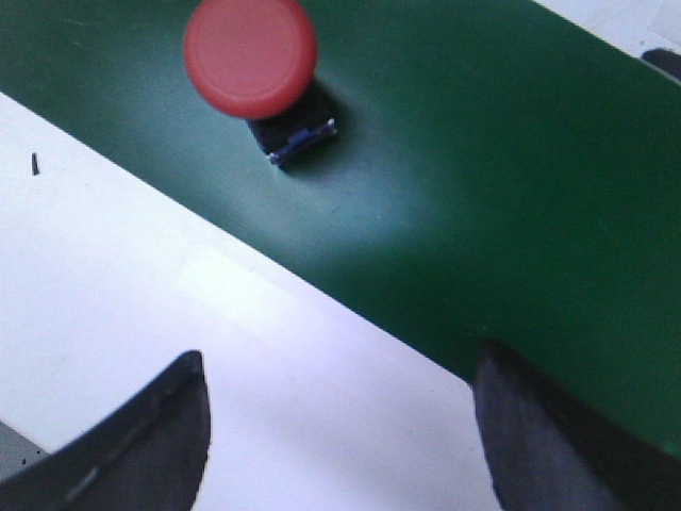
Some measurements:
Q1. Please estimate how far the red button lies ahead of the gripper tips along its pointing axis. Reply in plain English.
A1. The red button lies ahead of the gripper tips, along the gripper axis, by 0.032 m.

Q2. The red button is on the left or the right of the end effector? Reply in plain English.
A2. To reach the red button, the hand has to go left.

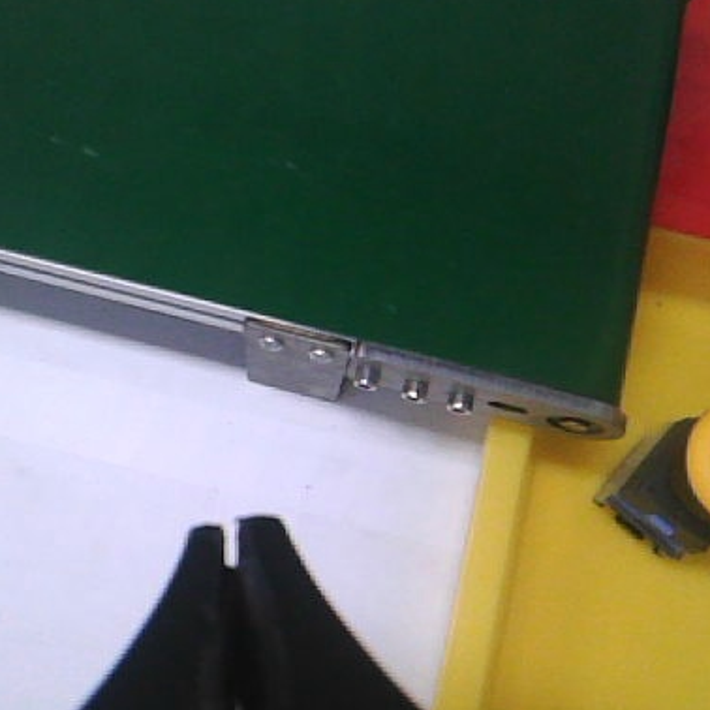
Q3. Please estimate how far the yellow tray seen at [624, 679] lies ahead of the gripper tips along its pointing axis. Reply in plain English.
A3. The yellow tray lies ahead of the gripper tips, along the gripper axis, by 0.151 m.

Q4. The yellow tray is on the left or the right of the end effector? Reply in plain English.
A4. To reach the yellow tray, the hand has to go right.

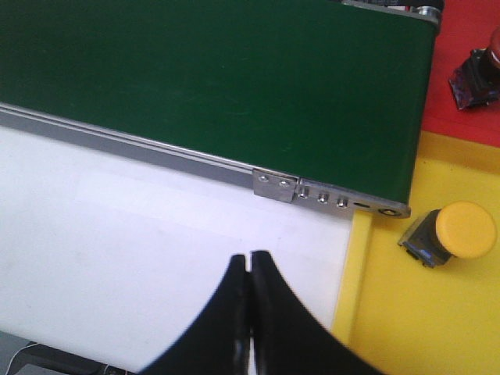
Q5. Please estimate how far the yellow tray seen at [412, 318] lies ahead of the gripper tips along its pointing axis. Reply in plain English.
A5. The yellow tray lies ahead of the gripper tips, along the gripper axis, by 0.152 m.

Q6. The yellow button is on the left or the right of the end effector? Reply in plain English.
A6. To reach the yellow button, the hand has to go right.

